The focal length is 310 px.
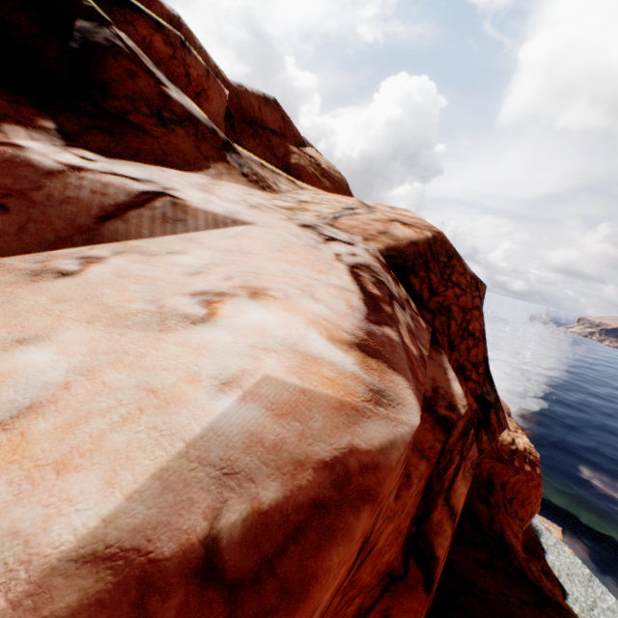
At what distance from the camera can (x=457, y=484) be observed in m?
5.80

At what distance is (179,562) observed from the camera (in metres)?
1.47

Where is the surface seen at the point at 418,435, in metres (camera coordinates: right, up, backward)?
(1.64, -1.90, -4.62)

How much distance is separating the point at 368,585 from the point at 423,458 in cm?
190

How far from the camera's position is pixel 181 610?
1401mm

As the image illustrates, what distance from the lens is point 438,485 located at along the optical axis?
5234 millimetres

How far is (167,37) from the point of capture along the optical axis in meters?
10.5

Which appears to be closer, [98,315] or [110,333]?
[110,333]

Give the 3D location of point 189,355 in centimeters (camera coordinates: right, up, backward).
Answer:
(-92, -36, -237)

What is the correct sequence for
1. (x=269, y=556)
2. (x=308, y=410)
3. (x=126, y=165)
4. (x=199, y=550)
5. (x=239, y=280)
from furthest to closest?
(x=126, y=165) > (x=239, y=280) > (x=308, y=410) > (x=269, y=556) > (x=199, y=550)

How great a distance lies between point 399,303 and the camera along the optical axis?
16.3 ft

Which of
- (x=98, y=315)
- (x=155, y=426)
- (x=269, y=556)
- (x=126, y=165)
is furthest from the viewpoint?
(x=126, y=165)

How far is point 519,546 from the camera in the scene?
11.2m

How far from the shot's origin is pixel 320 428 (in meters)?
2.11

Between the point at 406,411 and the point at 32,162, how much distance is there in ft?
20.0

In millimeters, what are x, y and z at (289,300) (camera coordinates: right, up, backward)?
(-212, 88, -3314)

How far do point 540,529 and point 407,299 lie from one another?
38.1 metres

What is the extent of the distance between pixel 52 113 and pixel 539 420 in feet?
238

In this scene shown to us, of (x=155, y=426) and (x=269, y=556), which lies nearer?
(x=269, y=556)

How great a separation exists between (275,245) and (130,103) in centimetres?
592

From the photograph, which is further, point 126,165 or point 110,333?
point 126,165

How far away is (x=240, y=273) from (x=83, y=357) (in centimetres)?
185

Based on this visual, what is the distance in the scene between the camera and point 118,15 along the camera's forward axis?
9.28 meters
